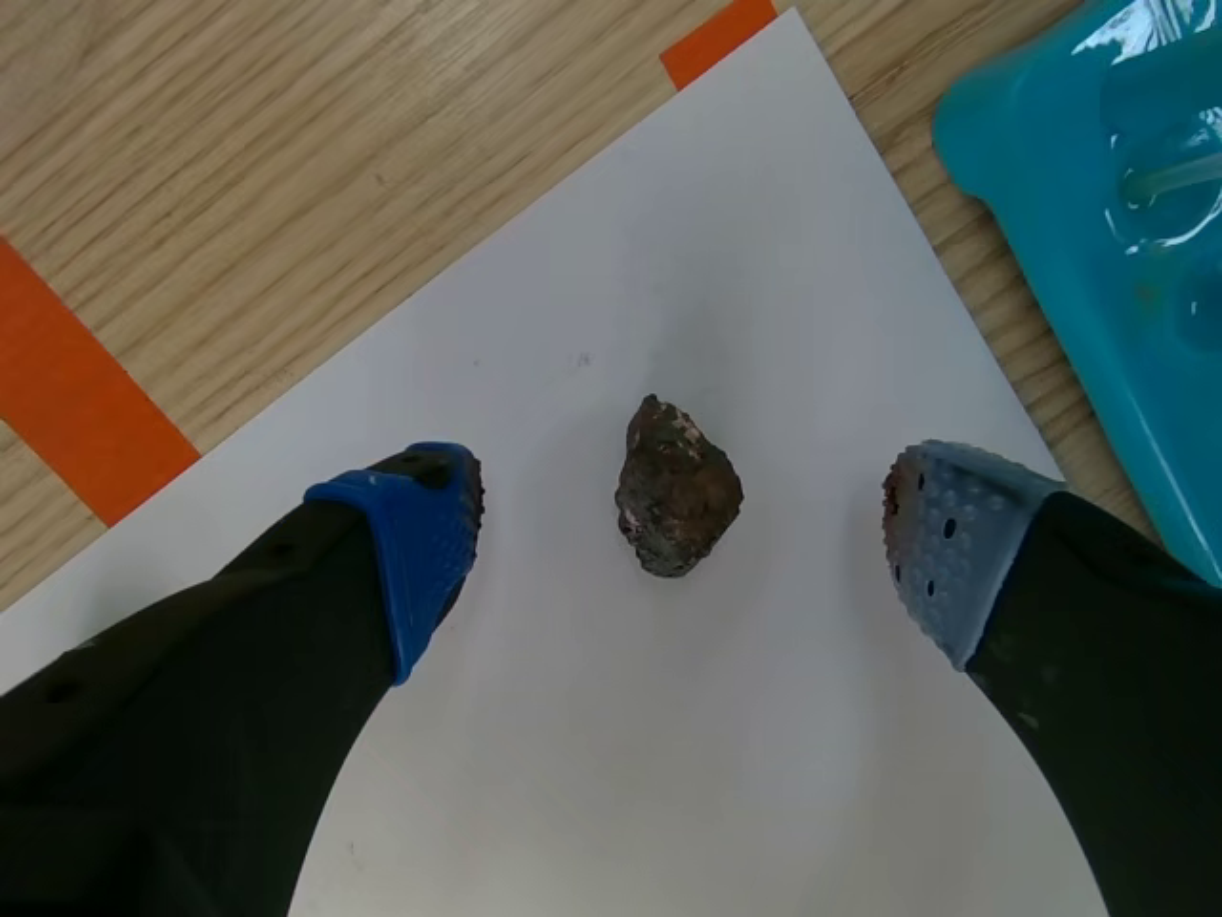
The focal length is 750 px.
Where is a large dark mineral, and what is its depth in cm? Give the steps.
Location: (680, 488)
Edges: (626, 453), (715, 542)
Size in the image = sqrt((715 - 626)^2 + (542 - 453)^2) = 126 px
Actual size: about 1.9 cm
Distance from the camera = focal length * actual size / size in the image = 750 * 1.9 / 126 = 11.3 cm
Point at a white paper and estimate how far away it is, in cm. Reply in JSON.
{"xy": [736, 740], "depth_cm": 14.3}
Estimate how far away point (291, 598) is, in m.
0.082
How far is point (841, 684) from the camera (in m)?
0.143
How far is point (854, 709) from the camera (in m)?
0.144
